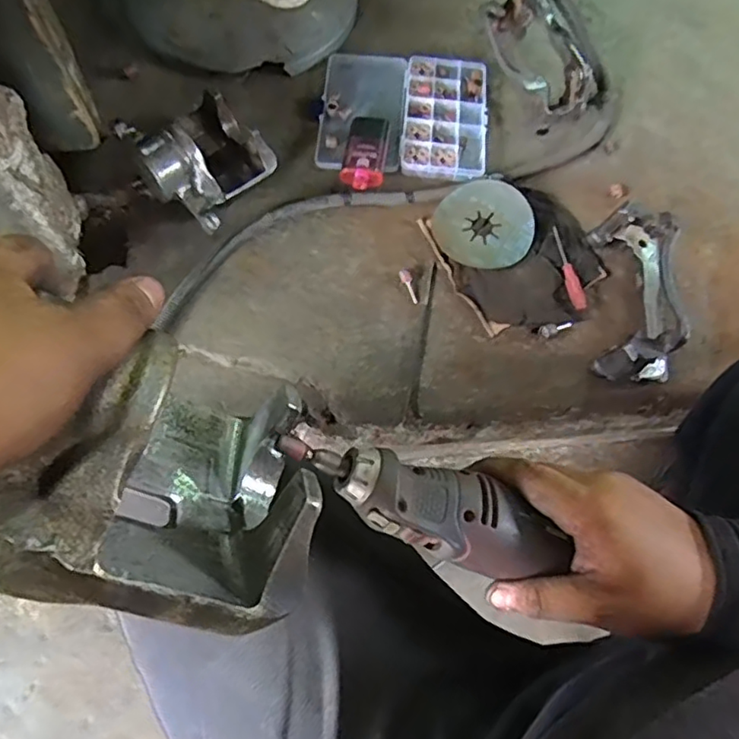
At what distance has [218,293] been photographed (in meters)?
0.627

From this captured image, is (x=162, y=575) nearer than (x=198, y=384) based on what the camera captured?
Yes

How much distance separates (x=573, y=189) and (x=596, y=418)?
0.277 m

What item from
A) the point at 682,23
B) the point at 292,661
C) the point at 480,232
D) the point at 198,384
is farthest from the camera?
the point at 682,23

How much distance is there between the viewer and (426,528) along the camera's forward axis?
0.280 meters

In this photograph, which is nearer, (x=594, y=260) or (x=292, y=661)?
(x=292, y=661)

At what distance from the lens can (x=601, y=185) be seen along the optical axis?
0.709 meters

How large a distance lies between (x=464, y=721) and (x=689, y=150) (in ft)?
2.370

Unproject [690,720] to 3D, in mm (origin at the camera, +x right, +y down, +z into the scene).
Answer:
(110, 120, 203)

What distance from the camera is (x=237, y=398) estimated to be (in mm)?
595

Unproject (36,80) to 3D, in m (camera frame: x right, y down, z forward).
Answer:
(-0.305, -0.265, 0.542)

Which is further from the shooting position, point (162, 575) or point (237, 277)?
point (237, 277)

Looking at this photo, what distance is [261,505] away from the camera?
268mm

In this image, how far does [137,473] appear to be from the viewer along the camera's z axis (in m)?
0.260

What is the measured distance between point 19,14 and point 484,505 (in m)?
0.532

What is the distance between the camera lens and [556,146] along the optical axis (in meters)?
0.715

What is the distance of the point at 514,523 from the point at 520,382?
31.9cm

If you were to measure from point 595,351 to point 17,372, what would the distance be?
576mm

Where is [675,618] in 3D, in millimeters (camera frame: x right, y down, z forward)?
(143, 117, 277)

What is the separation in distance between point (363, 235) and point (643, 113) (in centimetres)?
40.5

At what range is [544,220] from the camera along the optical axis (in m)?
0.668

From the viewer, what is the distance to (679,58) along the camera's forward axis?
78.8 cm

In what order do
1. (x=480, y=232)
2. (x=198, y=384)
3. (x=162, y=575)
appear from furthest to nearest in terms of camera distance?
(x=480, y=232) → (x=198, y=384) → (x=162, y=575)
